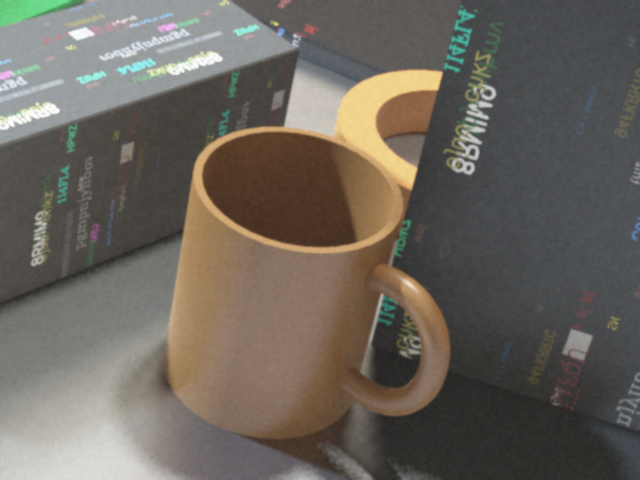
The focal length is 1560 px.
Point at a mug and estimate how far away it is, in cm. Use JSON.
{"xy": [288, 304], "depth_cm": 53.4}
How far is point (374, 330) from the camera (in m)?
0.619
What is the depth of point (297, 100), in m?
0.762
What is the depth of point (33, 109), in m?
0.578
